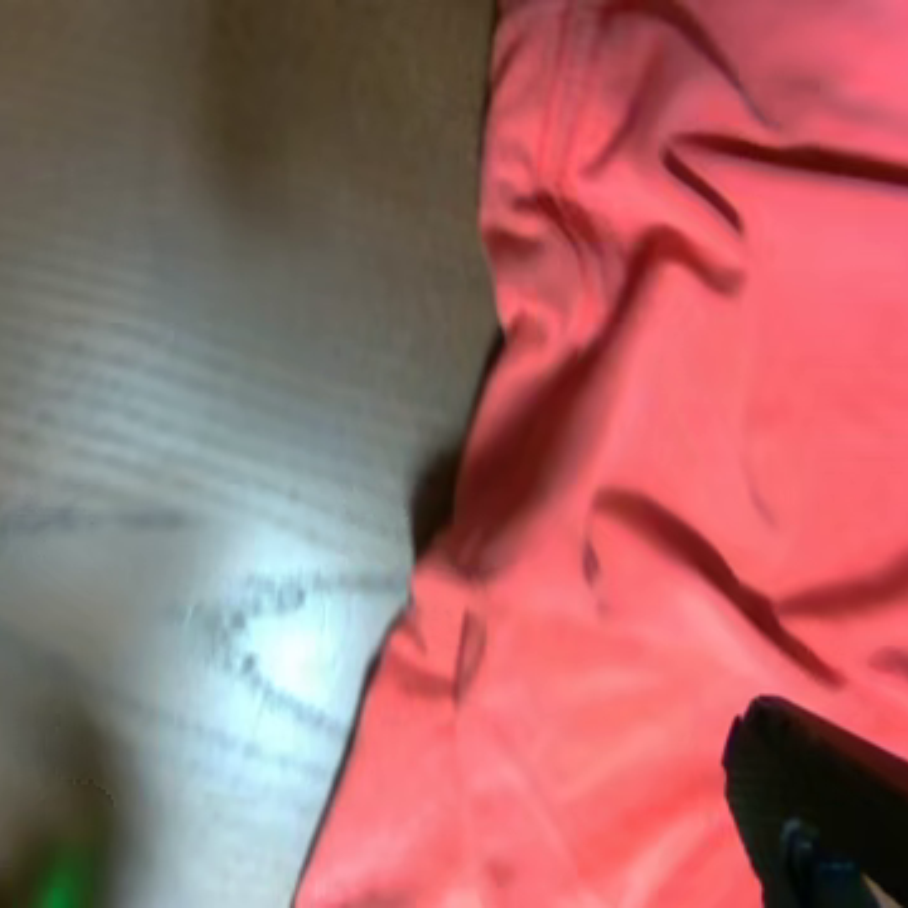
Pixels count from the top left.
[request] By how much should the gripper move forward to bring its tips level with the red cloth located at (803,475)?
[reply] I'd say 0.129 metres.
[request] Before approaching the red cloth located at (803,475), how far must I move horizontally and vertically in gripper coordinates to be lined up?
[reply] It's 0.128 metres to the right and 0.032 metres down in the gripper's frame.
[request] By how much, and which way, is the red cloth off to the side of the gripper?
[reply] Estimate: 0.128 metres to the right.
